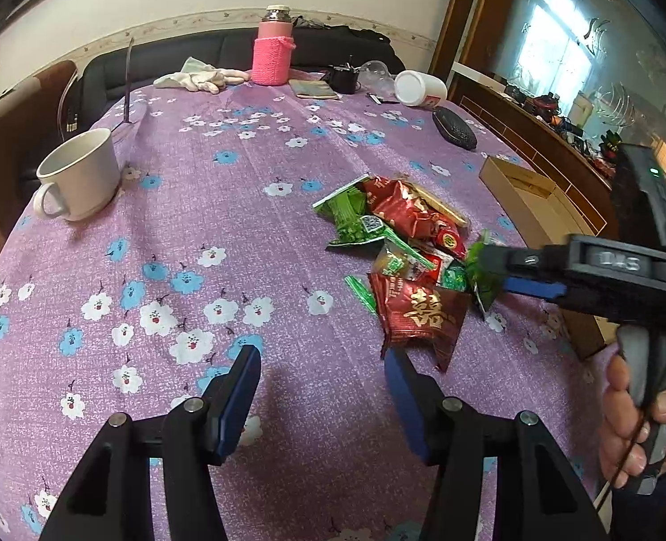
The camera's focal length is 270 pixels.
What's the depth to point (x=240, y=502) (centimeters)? roughly 9.2 cm
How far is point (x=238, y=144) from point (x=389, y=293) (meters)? roughly 0.250 m
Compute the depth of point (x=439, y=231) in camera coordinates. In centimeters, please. roughly 21.5 cm
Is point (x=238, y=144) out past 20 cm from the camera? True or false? true
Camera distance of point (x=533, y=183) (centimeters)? roughly 37.3 cm
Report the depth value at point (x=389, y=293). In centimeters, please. roughly 15.7 cm
